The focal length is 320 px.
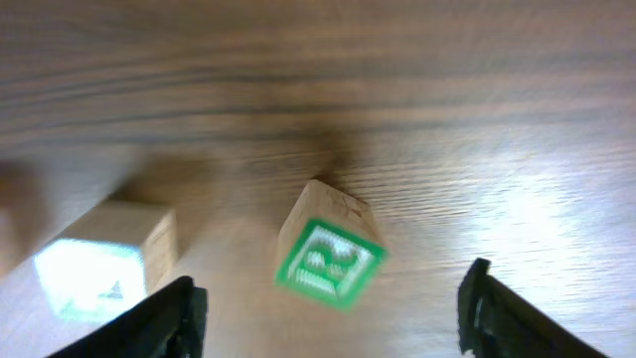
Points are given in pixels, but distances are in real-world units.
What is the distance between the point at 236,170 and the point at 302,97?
0.130 ft

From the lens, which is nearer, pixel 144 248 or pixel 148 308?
pixel 148 308

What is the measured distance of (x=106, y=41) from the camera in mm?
112

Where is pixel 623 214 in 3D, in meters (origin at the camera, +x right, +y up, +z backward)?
(0.136, -0.016, -0.141)

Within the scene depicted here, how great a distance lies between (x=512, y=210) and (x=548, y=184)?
0.69 inches

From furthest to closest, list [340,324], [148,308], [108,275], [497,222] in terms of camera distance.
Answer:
[340,324] > [497,222] > [108,275] > [148,308]

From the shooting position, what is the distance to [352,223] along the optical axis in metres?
0.11

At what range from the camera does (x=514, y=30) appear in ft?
0.37

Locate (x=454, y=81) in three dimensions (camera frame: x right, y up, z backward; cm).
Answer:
(5.2, 3.6, -11.8)

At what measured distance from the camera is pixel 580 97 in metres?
0.12

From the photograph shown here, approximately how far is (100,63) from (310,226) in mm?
95

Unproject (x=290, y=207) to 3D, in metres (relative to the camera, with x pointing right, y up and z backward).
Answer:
(-0.010, -0.012, -0.137)

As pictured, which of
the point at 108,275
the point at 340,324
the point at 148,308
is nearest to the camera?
the point at 148,308

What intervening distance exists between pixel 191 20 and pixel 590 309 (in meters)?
0.22

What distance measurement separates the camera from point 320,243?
0.356 ft

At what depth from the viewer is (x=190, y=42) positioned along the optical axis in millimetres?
112

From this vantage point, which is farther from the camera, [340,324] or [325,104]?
[340,324]

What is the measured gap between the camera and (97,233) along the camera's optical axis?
0.12 metres

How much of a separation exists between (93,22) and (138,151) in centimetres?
4.7

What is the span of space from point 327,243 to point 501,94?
8.6 cm

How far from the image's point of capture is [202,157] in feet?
0.42

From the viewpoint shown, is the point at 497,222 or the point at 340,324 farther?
the point at 340,324

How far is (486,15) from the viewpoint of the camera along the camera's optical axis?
110mm
